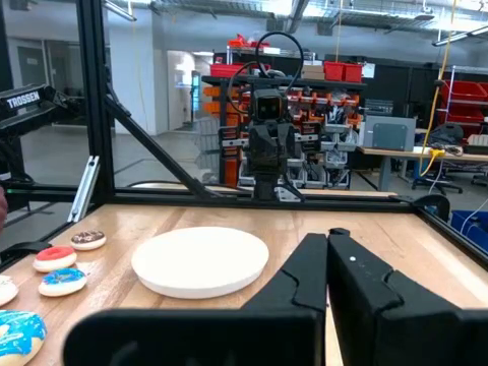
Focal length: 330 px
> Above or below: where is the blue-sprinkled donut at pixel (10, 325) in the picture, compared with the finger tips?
Below.
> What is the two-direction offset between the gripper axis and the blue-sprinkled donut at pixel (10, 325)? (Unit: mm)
274 mm to the left, 175 mm down.
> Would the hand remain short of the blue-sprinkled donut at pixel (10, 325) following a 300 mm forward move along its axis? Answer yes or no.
No.
